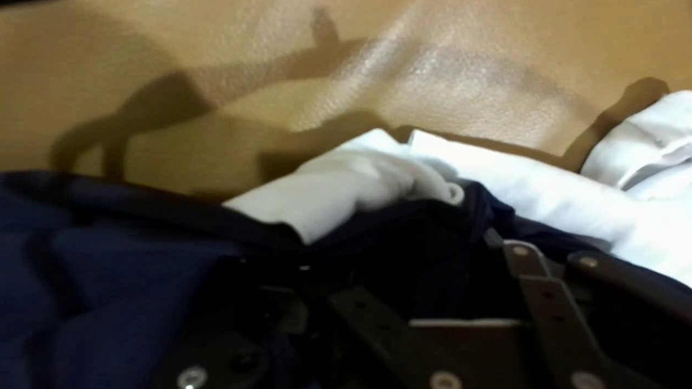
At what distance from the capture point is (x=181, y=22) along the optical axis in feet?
0.419

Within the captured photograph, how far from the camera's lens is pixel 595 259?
123 mm

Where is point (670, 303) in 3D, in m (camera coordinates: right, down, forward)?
(0.085, 0.028, 0.104)

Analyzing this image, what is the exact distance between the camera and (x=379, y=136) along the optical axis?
0.155 meters

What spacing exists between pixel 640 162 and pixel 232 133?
0.569 feet

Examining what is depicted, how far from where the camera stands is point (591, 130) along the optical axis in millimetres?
186

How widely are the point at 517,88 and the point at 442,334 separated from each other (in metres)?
0.116

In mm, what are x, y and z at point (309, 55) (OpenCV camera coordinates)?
(-13, -49, 141)

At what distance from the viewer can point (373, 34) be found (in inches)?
5.67

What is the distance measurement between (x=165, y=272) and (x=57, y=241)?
0.102ft

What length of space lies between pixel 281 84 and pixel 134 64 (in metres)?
0.047

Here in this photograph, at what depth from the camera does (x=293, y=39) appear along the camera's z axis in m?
0.137

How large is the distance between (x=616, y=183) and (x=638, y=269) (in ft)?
0.238

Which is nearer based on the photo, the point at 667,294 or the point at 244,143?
the point at 667,294

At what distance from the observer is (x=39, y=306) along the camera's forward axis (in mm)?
105

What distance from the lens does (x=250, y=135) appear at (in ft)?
0.488

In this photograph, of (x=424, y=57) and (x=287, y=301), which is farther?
(x=424, y=57)

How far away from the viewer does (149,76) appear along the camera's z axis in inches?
5.26

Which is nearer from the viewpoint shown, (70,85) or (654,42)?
(70,85)

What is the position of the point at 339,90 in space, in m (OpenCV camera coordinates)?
(-0.003, -0.039, 0.149)

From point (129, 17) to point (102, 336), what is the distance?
93mm
